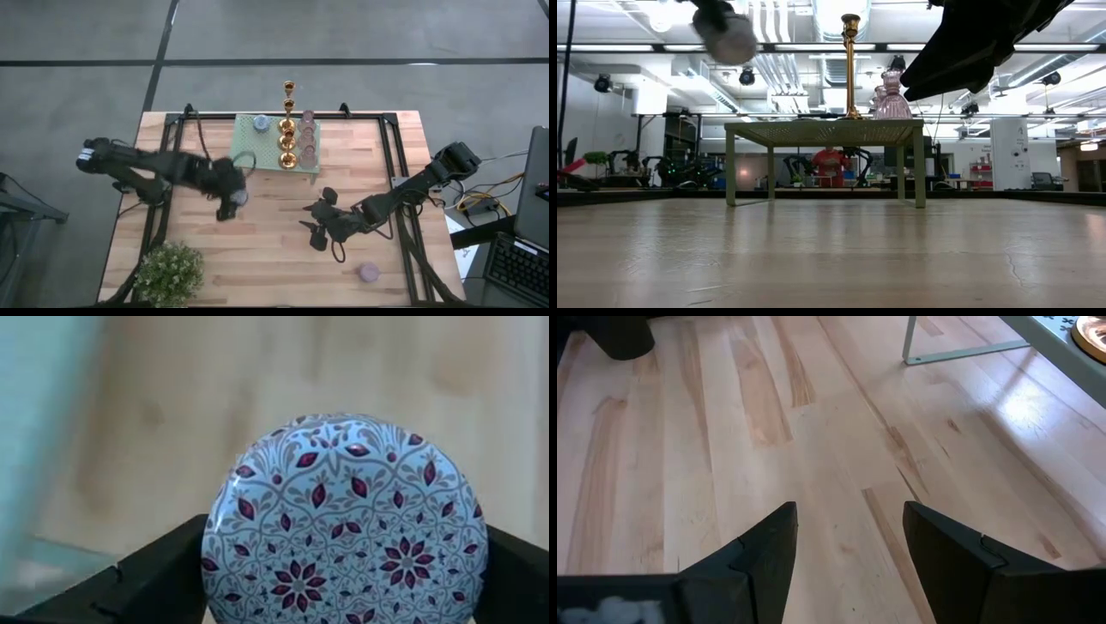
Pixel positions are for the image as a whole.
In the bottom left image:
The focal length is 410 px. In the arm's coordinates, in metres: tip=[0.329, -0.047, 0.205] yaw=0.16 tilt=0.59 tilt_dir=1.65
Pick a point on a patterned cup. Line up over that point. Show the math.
Patterned cup: pixel (347, 544)
Going straight down, the gripper lands at: (337, 533)
Gap right in the image ≈ -0.002 m
Gap up in the image ≈ -0.004 m
Image right, in the arm's axes = (cos(yaw), sin(yaw)) = (cos(0.16), sin(0.16)) = (0.987, 0.159)
Image up, in the arm's axes = (-sin(yaw), cos(yaw)) = (-0.159, 0.987)
Move = gap right × image right + gap up × image up = -0.002 × (0.987, 0.159) + (-0.004) × (-0.159, 0.987) = (-0.001, -0.004) m
Goal = tip + move = (0.329, -0.047) + (-0.001, -0.004) = (0.328, -0.051) m
Distance to move = √((-0.001)² + (-0.004)²) = 0.004 m
Lined up before moving (within 0.02 m)? 0.004 < 0.02, so yes
